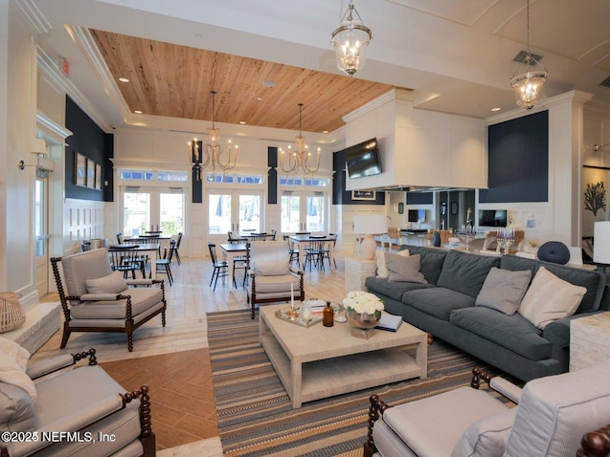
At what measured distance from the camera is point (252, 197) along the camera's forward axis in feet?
33.8

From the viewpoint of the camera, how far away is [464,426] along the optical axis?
1.40 metres

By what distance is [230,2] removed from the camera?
3.54 meters

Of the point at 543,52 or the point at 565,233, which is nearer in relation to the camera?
the point at 543,52

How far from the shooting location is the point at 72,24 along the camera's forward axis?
11.8ft

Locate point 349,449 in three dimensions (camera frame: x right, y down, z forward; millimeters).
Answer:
(266, 1337, 1929)

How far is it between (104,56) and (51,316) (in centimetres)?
404

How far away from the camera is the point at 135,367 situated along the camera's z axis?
9.65 ft

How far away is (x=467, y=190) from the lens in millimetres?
7888

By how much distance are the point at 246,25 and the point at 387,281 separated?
3590 millimetres

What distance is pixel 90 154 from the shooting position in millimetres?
7266

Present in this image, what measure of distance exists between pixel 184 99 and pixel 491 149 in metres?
6.87

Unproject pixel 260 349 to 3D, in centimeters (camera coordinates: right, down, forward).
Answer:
(-46, 125, 332)

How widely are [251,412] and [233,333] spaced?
1527 mm

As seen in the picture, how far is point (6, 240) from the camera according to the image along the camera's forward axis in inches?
125

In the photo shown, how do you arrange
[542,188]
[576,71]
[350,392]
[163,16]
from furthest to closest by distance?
[542,188], [576,71], [163,16], [350,392]

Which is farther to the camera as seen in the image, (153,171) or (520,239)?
(153,171)

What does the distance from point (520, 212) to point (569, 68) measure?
8.50 feet

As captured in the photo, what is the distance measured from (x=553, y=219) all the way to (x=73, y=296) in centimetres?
736

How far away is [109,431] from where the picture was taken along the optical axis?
1.51 meters

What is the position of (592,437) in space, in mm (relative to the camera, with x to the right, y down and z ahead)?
(704, 512, 782)

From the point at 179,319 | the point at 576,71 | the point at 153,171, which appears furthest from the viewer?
the point at 153,171

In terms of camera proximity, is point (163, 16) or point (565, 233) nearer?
point (163, 16)
